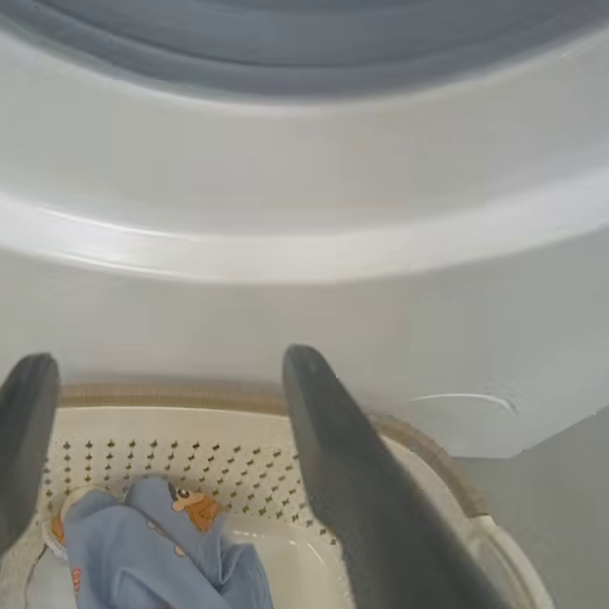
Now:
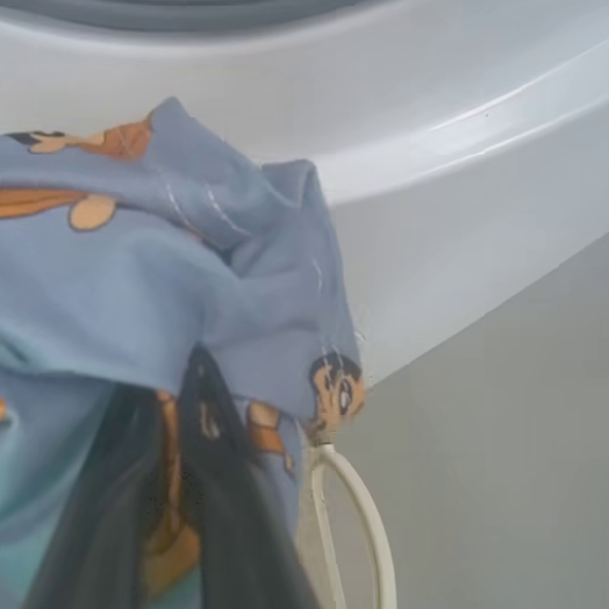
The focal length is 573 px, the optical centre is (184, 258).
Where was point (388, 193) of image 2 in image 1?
[565, 242]
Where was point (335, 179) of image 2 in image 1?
[503, 229]
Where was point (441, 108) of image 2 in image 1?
out of view
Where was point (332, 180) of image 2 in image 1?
[500, 230]
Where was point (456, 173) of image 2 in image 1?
out of view
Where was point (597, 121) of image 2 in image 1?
out of view
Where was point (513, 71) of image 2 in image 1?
out of view
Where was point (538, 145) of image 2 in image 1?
out of view
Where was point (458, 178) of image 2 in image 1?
out of view
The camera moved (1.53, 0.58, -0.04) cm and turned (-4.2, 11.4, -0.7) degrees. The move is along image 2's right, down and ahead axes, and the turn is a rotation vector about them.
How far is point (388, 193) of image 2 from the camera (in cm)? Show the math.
In image 1: (565, 242)
Lens distortion: too large to triangulate
Depth ≈ 24.5 cm
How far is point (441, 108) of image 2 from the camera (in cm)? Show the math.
In image 1: out of view, so can't triangulate
Depth ≈ 22.3 cm
